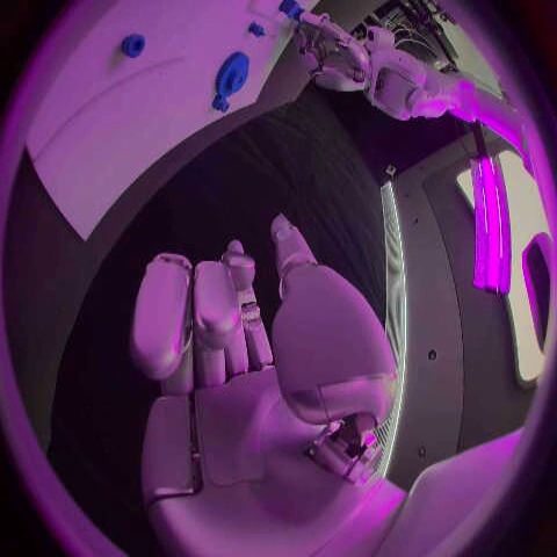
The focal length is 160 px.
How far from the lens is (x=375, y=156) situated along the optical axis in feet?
7.40

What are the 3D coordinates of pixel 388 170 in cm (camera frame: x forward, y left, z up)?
(229.8, -221.8, 169.3)

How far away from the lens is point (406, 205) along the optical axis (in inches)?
74.57

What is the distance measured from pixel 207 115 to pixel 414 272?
2310 mm

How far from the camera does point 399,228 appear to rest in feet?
6.37

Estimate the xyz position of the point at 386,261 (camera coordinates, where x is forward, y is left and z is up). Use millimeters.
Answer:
(1993, -1693, 199)

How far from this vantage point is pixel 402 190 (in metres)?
2.06

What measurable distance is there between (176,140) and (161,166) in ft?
0.12

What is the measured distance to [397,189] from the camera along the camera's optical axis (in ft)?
7.11

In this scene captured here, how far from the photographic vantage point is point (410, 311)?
55.62 inches

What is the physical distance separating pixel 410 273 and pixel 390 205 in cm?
125.4

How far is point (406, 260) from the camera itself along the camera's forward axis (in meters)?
1.68

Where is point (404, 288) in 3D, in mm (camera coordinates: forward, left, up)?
(1586, -1654, -104)

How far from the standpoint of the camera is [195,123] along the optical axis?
16.7cm

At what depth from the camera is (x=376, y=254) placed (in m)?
1.68

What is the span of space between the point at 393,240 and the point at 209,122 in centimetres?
266.8
